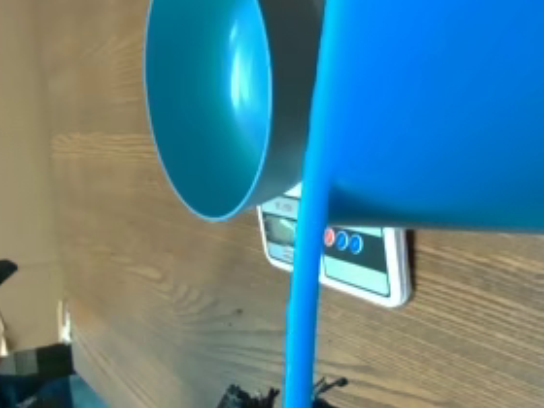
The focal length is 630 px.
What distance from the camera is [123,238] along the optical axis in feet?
2.79

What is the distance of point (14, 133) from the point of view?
43.69 inches

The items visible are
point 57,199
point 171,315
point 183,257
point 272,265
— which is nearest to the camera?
point 272,265

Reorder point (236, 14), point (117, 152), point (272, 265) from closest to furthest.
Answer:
point (236, 14) < point (272, 265) < point (117, 152)

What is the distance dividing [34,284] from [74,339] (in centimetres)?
12.5

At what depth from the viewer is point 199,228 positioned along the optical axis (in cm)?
64.9

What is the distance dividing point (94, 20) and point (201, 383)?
0.50 m

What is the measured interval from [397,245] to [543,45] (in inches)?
12.12

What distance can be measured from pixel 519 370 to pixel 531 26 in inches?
11.73

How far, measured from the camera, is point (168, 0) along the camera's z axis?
419 millimetres

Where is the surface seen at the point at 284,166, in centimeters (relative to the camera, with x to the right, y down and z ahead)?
(0.7, -2.0, 33.9)

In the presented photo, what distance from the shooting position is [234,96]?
0.46 meters

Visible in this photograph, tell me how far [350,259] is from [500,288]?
106mm

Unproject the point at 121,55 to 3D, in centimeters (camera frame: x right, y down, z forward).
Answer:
(-18.6, -18.4, 78.4)

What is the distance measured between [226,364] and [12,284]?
2.139ft

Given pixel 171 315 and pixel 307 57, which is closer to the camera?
pixel 307 57

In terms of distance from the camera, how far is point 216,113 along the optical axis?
0.46m

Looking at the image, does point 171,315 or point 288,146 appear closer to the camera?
point 288,146

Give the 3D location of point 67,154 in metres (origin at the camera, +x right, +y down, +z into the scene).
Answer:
(-0.335, -0.081, 1.043)

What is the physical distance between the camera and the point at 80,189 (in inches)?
39.27

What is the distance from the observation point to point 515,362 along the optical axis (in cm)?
33.4

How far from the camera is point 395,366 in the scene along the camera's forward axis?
0.42m

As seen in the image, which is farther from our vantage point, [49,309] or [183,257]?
[49,309]
